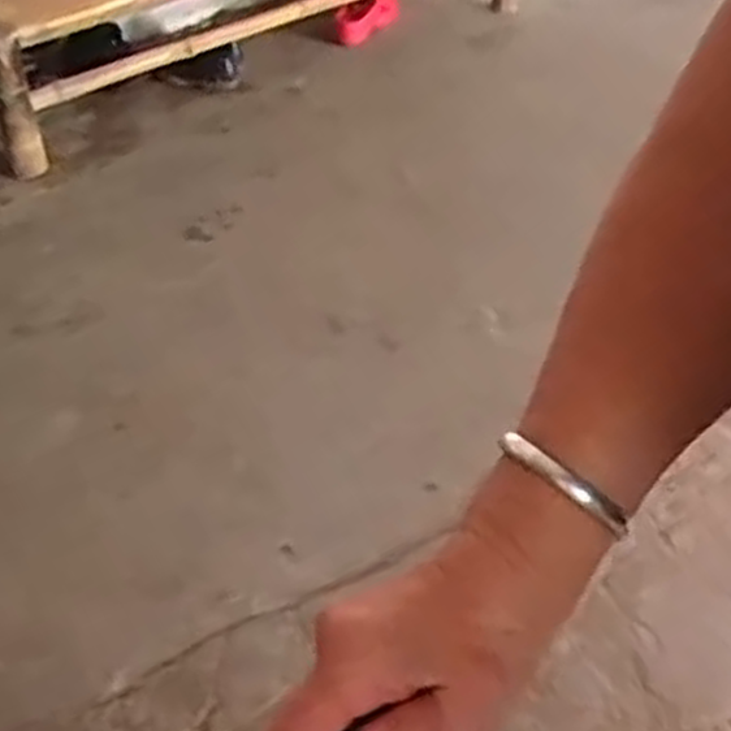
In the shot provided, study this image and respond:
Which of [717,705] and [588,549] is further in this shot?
[717,705]

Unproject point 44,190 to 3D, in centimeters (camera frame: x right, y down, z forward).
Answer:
(-60.7, -33.3, 192.1)

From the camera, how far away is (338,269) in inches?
76.08

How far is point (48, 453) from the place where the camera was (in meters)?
1.459

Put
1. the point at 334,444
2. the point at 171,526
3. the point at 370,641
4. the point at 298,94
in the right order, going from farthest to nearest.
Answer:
the point at 298,94, the point at 334,444, the point at 171,526, the point at 370,641

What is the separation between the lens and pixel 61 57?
1.988 m

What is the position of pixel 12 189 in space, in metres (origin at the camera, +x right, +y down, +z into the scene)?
(-0.661, -0.332, 1.893)

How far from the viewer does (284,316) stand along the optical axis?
5.945 feet

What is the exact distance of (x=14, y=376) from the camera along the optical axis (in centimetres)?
155.3

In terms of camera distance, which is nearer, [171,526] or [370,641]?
[370,641]

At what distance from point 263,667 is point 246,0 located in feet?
5.553

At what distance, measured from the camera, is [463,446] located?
1.596 metres

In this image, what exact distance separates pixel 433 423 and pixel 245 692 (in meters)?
0.569

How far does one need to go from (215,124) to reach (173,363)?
81.2 cm

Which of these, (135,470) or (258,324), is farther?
(258,324)

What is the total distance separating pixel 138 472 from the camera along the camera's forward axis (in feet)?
4.837

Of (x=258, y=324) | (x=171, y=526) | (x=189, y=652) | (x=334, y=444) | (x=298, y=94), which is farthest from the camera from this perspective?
(x=298, y=94)

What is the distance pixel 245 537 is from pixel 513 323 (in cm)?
69.6

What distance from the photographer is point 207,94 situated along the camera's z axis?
7.579 ft

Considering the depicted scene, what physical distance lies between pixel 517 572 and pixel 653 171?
15.1 cm

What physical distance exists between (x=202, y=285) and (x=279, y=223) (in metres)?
0.259

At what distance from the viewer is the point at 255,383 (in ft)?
5.470

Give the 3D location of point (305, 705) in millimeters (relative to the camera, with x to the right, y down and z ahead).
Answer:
(-22, 123, 369)
